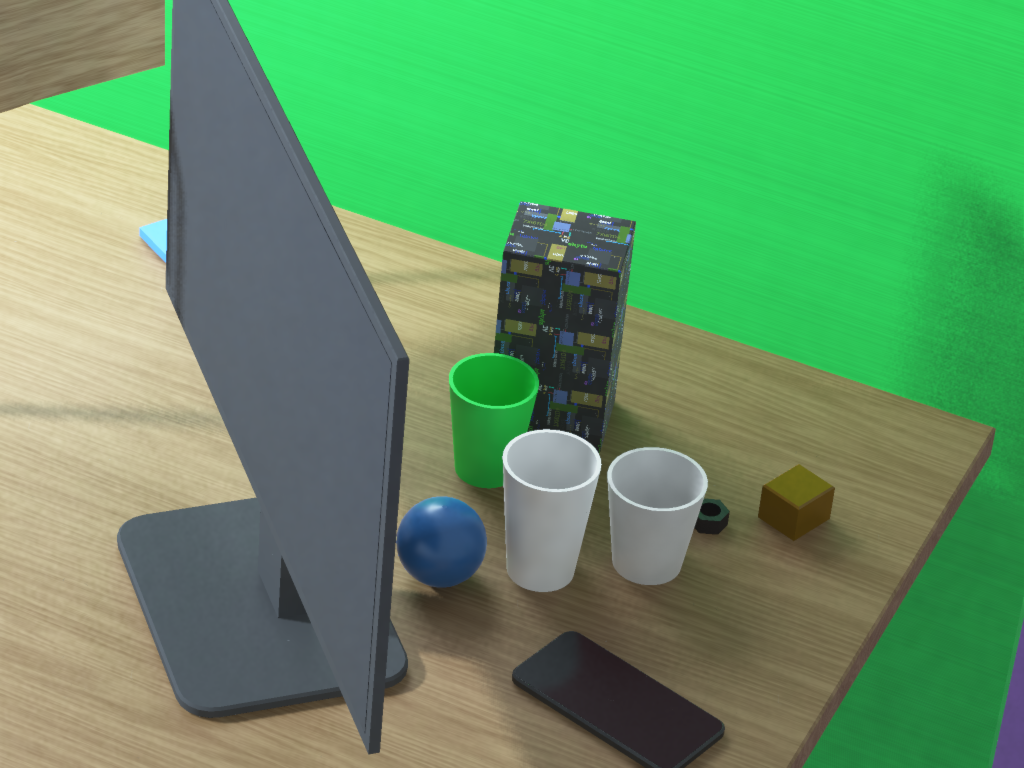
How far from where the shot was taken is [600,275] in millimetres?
2794

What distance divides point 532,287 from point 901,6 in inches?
17.20

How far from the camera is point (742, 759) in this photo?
2634 millimetres

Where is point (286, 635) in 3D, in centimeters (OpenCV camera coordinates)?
(-16.2, 18.1, 268.6)

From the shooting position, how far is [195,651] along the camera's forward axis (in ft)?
8.743

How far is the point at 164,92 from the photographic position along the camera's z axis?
134.57 inches

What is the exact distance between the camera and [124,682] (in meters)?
2.648

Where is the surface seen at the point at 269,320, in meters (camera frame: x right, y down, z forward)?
(-0.166, -0.043, 2.558)

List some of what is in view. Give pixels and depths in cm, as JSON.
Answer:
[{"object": "cup", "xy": [488, 413], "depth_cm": 279.5}, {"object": "block", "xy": [796, 502], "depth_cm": 281.2}]

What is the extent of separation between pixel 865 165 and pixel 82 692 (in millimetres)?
872

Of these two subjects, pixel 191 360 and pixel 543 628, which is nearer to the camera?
pixel 543 628

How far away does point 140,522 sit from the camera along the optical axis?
2772 millimetres

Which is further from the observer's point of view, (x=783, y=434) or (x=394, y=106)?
(x=394, y=106)

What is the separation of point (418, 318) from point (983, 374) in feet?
1.678

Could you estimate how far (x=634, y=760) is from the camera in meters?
2.622

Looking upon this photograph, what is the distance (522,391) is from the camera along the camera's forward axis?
9.333 ft

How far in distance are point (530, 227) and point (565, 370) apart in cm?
11.5

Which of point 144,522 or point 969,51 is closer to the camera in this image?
point 144,522
